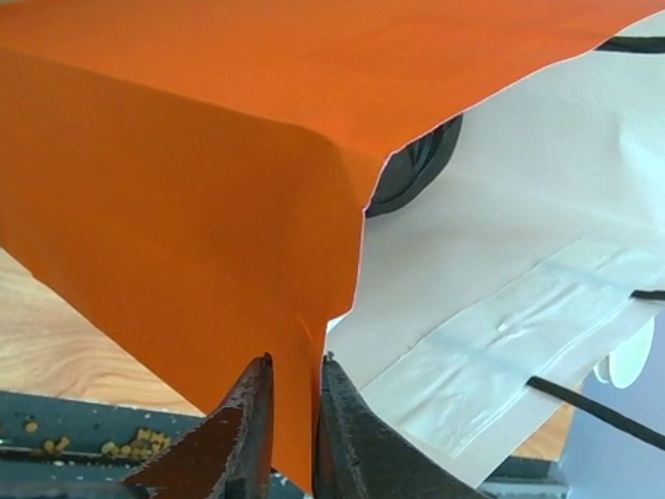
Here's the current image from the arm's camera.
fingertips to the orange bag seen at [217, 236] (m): 0.038
